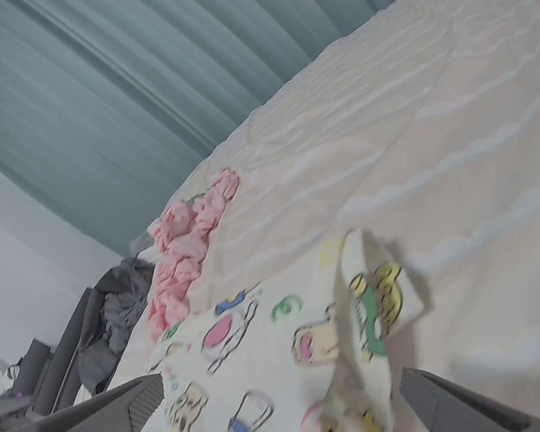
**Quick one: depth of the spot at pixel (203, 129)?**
1476 millimetres.

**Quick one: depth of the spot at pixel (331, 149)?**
332 millimetres.

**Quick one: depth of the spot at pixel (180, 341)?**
215 millimetres.

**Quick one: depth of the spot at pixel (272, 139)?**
594 millimetres.

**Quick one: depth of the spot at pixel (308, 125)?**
474 millimetres.

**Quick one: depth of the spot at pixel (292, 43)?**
1155 millimetres.

